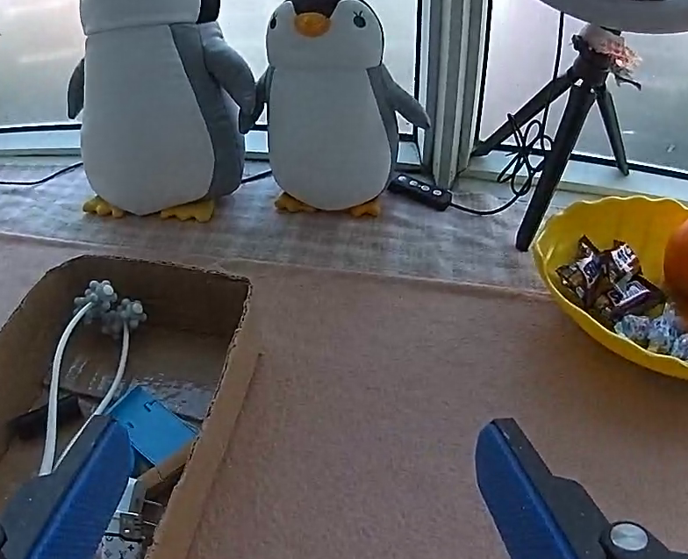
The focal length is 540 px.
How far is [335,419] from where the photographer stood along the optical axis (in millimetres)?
354

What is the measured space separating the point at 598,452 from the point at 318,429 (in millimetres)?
193

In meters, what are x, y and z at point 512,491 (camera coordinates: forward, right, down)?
(0.095, 0.033, 0.040)

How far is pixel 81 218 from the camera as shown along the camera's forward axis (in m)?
0.534

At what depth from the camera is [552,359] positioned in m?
0.391

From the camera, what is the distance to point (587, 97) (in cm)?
42.5

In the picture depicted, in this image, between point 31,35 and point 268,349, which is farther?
point 31,35

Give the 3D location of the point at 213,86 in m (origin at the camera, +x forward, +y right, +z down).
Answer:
(0.481, -0.121, -0.183)

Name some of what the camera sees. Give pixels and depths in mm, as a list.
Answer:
- blue box [154,427]: 331 mm
- shallow cardboard box [211,417]: 289 mm

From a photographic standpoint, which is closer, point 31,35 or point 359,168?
point 359,168

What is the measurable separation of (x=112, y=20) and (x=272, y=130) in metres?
0.184

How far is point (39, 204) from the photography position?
56.0cm

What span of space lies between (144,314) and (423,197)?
297 mm

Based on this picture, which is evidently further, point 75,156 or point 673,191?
point 75,156

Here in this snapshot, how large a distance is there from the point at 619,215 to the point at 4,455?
0.549 meters

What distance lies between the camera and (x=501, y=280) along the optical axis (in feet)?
1.507

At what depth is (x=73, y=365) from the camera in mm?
373

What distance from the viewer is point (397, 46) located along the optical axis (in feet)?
1.720
